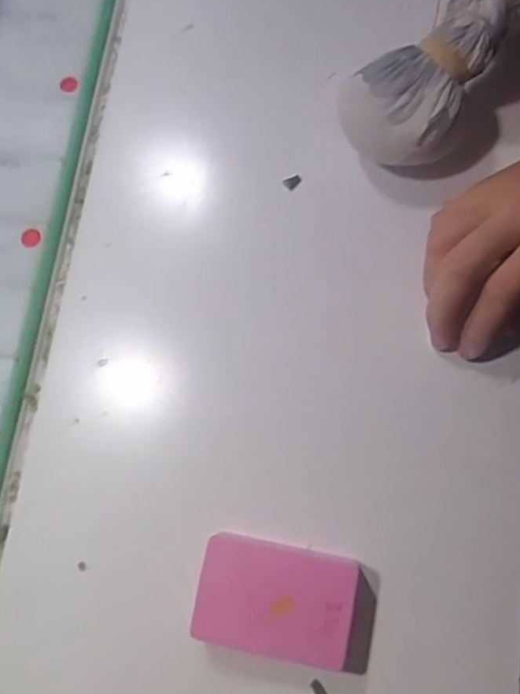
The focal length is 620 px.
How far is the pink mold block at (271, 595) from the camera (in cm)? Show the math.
Edge pixels: (198, 583), (374, 622)
True size ≈ 8.3 cm
Size in pixels = √((374 − 198)² + (622 − 583)²) = 180 px
Depth = focal length × true size / size in pixels = 620 × 8.3 / 180 = 28.6 cm
